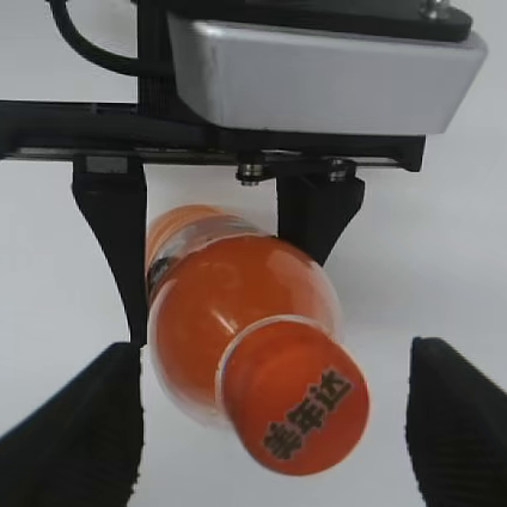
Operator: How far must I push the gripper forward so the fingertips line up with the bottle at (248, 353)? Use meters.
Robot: 0.010 m
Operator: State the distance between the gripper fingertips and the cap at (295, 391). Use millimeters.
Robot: 5 mm
